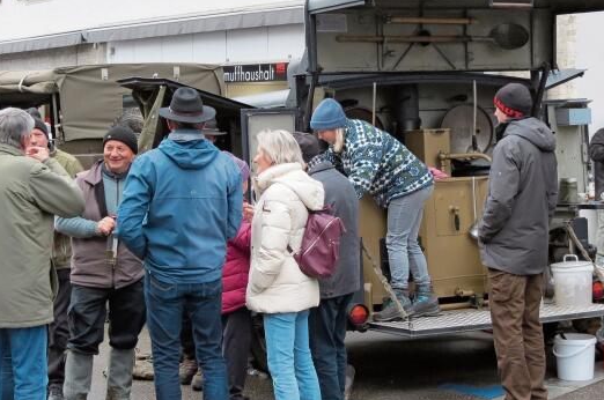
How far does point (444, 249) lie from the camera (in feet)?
25.6

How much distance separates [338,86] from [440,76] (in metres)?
0.98

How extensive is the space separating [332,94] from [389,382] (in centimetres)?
204

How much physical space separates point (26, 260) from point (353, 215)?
6.39 ft

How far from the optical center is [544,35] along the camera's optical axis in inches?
360

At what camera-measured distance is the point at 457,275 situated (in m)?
7.83

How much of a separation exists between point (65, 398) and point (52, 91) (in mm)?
5004

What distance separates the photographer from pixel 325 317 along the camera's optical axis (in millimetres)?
6453

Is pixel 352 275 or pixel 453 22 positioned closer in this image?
pixel 352 275

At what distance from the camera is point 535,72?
921 cm

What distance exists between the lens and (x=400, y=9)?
8402 mm

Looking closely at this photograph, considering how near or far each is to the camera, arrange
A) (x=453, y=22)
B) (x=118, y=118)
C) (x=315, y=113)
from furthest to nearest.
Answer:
(x=118, y=118) → (x=453, y=22) → (x=315, y=113)

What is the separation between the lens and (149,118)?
9.26m

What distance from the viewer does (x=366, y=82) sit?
8.25 m

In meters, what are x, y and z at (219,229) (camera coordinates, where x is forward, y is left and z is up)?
(5.93, 0.43, -0.15)

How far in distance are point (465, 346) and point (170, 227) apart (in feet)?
12.9

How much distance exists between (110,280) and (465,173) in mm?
3304

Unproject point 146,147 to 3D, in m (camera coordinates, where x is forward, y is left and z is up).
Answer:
(9.16, 1.24, 0.42)

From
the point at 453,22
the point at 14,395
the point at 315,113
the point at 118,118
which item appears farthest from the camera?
the point at 118,118

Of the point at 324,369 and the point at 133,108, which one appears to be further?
the point at 133,108

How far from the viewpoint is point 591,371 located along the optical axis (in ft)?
25.5

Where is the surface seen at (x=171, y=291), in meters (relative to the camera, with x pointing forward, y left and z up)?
(5.78, 0.65, -0.46)
